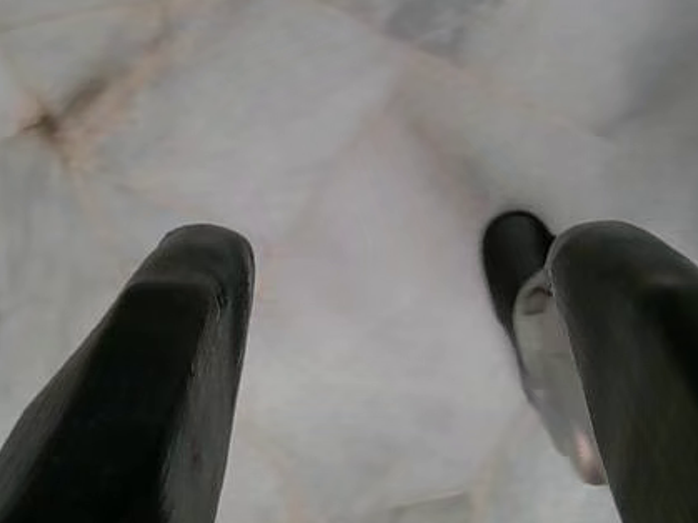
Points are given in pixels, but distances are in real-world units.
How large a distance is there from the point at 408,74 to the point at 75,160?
0.338 meters

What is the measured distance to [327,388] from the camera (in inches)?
26.87

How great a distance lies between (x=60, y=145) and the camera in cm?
67.1

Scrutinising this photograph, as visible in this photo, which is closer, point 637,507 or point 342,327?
point 637,507

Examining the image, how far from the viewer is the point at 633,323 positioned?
3.07 inches

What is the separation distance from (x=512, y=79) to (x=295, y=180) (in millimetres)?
220

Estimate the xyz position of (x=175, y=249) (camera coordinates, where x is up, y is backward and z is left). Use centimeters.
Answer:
(0.2, -8.8, 2.2)

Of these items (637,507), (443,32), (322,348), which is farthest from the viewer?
(322,348)

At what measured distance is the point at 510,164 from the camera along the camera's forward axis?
2.026 ft

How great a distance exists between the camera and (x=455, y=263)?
642 mm

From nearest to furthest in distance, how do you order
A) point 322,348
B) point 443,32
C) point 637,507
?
point 637,507 → point 443,32 → point 322,348

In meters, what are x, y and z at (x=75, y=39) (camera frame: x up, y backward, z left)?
(0.214, -0.646, 0.263)

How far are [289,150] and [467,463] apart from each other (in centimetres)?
35.0

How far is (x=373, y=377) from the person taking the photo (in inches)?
26.50

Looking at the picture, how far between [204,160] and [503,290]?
307mm

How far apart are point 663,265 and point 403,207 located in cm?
56.0

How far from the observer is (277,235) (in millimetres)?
659

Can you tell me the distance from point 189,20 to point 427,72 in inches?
8.98

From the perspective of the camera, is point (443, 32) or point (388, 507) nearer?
point (443, 32)

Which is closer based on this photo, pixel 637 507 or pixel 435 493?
pixel 637 507

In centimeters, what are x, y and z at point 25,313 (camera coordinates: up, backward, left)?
(-5.4, -71.6, 33.5)

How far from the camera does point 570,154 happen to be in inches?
23.99

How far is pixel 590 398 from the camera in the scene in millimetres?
95
